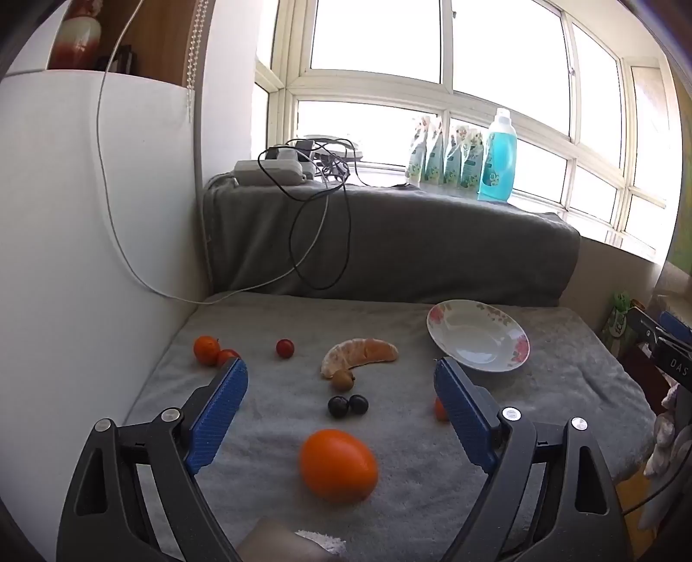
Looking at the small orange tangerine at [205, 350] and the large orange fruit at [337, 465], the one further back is the small orange tangerine.
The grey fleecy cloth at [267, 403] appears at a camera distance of 282 millimeters.
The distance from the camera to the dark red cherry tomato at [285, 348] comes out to 348 millimeters.
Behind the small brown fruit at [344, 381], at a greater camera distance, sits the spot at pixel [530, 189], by 849 millimeters.
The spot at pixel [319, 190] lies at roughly 417 millimeters from the camera.
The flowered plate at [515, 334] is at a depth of 372 millimeters.
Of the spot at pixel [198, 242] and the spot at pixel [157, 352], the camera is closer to the spot at pixel [157, 352].
